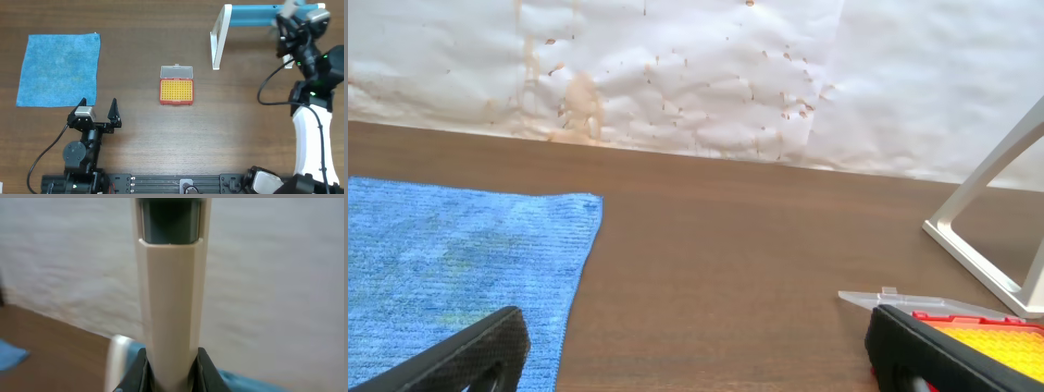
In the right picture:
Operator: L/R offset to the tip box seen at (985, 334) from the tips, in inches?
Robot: 8.6 to the right
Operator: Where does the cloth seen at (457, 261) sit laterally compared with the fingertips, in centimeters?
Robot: 22.9 to the left
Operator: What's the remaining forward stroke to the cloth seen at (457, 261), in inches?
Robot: 7.2
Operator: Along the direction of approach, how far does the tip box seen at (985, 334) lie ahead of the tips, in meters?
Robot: 0.136
